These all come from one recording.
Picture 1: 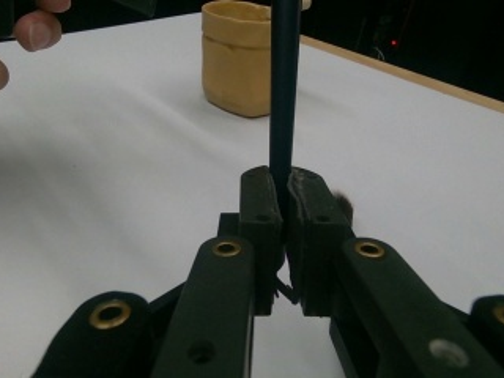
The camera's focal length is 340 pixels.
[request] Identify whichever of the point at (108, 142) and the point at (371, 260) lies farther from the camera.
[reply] the point at (108, 142)
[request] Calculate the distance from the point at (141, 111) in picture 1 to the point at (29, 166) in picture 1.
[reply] approx. 10.1 centimetres
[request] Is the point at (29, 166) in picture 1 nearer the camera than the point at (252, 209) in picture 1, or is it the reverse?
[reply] the point at (252, 209) in picture 1
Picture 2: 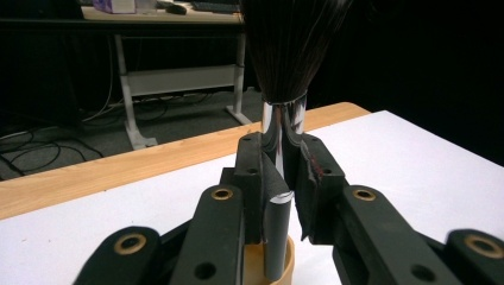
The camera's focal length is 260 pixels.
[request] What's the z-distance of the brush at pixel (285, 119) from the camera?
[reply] approx. 8.4 centimetres
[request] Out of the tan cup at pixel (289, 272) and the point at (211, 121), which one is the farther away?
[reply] the point at (211, 121)
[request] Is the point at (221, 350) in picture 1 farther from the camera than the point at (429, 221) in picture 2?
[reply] no
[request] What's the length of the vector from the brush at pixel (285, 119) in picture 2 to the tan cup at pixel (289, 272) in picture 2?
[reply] approx. 13.4 centimetres
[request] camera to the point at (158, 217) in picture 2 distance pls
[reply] approx. 29.1 centimetres
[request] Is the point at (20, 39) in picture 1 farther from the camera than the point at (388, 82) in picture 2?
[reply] no
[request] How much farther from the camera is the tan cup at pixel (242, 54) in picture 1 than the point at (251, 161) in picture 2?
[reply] 18.4 centimetres
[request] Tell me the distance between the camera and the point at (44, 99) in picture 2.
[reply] approx. 133.7 centimetres
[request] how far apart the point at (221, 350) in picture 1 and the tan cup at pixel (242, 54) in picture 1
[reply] approx. 25.4 centimetres
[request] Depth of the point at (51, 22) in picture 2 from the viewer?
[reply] approx. 76.8 centimetres
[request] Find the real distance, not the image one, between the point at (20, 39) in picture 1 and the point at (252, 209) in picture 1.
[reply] approx. 16.7 centimetres
